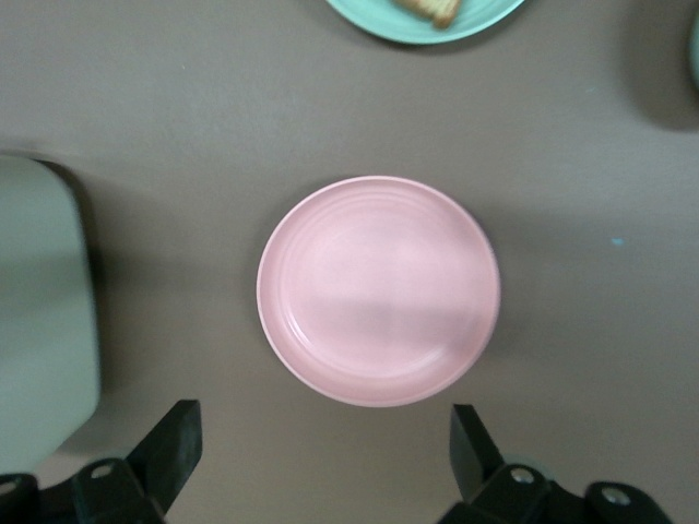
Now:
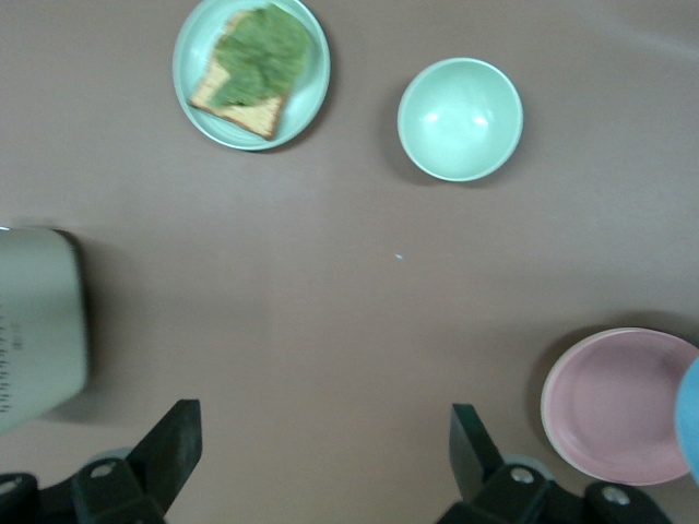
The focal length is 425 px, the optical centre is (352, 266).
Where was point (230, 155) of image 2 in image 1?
[363, 53]
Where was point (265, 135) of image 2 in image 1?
[440, 19]
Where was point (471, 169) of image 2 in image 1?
out of view
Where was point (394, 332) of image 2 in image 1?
[583, 352]
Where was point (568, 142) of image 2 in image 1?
out of view
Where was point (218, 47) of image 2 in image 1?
out of view
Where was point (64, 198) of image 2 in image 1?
[52, 99]
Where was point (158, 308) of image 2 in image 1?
[214, 294]
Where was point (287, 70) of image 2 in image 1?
out of view
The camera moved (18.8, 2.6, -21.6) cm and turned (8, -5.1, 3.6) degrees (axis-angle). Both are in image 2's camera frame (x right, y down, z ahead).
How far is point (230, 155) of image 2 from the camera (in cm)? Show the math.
Same point in image 1: (363, 53)
Lens distortion: small
Corrected for the turn = (363, 53) rotated by (-8, 5.1, -3.6) degrees = (388, 121)
Disparity in x = 388 − 230 = 158 px
Pixels from centre = 388 − 352 = 36 px
Depth = (focal length × move right − pixels from centre × move ahead) / disparity = (425 × 18.8 − 36 × (-21.6)) / 158 = (7990 − (-777.6)) / 158 = 8767.6 / 158 = 55.5 cm
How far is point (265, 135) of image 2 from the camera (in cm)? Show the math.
Same point in image 1: (440, 19)
Lens distortion: small
Corrected for the turn = (440, 19) rotated by (-8, 5.1, -3.6) degrees = (460, 83)
Disparity in x = 460 − 265 = 195 px
Pixels from centre = 460 − 352 = 108 px
Depth = (focal length × move right − pixels from centre × move ahead) / disparity = (425 × 18.8 − 108 × (-21.6)) / 195 = (7990 − (-2332.8)) / 195 = 10322.8 / 195 = 52.9 cm
